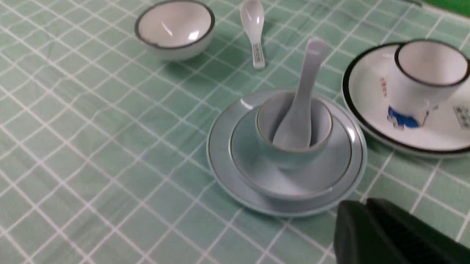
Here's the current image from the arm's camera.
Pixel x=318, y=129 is 73 mm above the work surface.
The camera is 348 mm above the work surface.
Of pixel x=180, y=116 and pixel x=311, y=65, pixel x=180, y=116 is lower.
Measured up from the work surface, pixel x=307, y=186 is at 20 mm.
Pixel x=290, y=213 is 19 mm above the work surface.
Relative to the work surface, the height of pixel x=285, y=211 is 19 mm.
